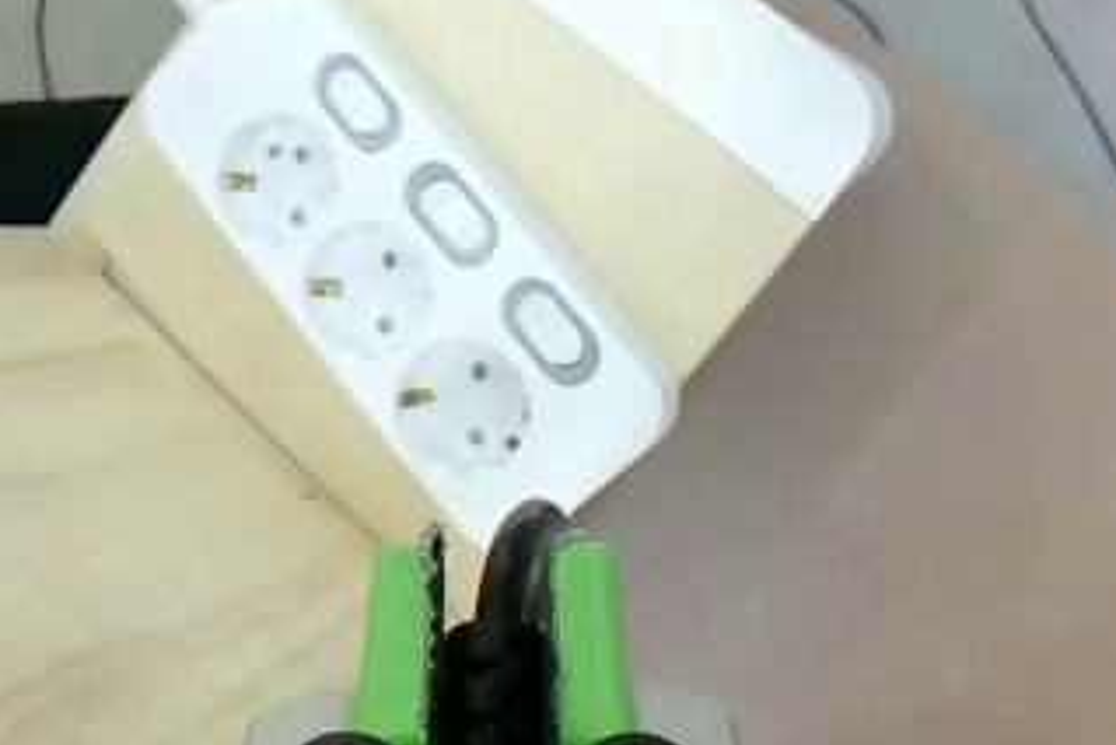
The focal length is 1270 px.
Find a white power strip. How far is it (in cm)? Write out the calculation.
Location: (432, 292)
Opposite edges: (207, 16), (592, 487)
Span in pixels = √((592 − 207)² + (487 − 16)²) = 608 px
Real span ≈ 17.4 cm
Depth = focal length × real span ÷ span in pixels = 1270 × 17.4 ÷ 608 = 36.3 cm
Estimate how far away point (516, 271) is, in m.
0.337
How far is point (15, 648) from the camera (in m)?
0.231
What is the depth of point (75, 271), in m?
0.399
